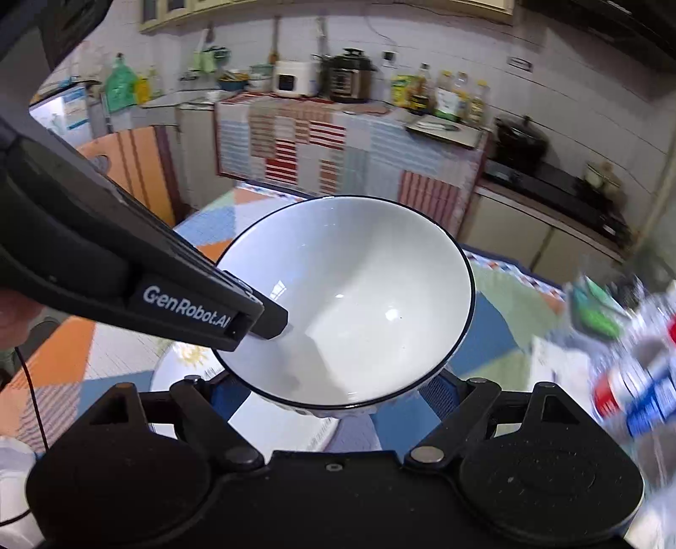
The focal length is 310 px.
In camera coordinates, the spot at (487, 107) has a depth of 3.9 feet.
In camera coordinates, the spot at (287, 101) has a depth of 4.4 feet.
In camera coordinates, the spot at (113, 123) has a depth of 5.5 feet.
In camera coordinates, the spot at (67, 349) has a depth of 1.2 feet.
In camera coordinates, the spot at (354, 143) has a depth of 4.0 feet.
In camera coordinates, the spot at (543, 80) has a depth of 3.1 feet.
